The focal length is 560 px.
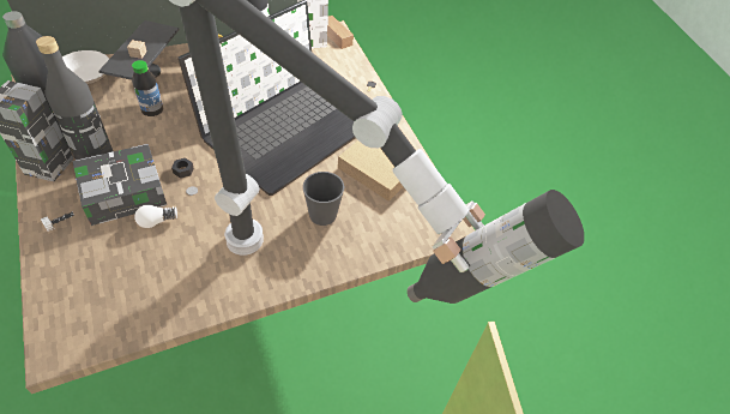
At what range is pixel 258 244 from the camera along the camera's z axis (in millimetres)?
1152

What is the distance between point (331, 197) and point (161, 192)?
0.34 metres

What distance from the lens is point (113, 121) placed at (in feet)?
4.47

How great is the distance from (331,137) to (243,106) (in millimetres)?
223

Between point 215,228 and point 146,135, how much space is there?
325 millimetres

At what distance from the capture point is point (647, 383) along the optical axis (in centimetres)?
201.1

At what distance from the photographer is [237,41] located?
1.26m

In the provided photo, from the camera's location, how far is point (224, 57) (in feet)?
4.12

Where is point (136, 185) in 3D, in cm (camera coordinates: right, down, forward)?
(-45.8, -4.5, 117.1)

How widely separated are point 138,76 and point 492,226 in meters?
0.91

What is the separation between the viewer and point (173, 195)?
1.24m

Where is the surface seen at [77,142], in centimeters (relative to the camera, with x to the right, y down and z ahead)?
(-59.0, -13.6, 120.8)

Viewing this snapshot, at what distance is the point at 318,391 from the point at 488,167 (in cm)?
130.7

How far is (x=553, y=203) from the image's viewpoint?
0.75 m

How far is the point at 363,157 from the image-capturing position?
1292 millimetres

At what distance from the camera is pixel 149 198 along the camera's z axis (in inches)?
46.72

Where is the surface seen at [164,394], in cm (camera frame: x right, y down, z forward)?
(-64.5, 60.4, 190.7)

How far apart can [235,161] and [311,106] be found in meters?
0.50
